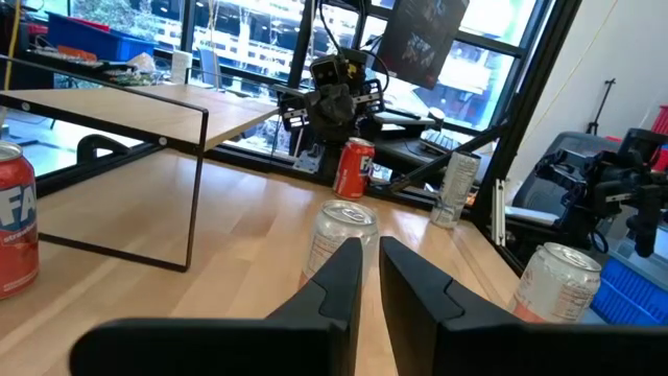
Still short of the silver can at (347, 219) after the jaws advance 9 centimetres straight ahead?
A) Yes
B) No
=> A
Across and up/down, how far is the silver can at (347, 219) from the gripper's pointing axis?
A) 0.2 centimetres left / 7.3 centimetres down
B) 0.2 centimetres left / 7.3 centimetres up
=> A
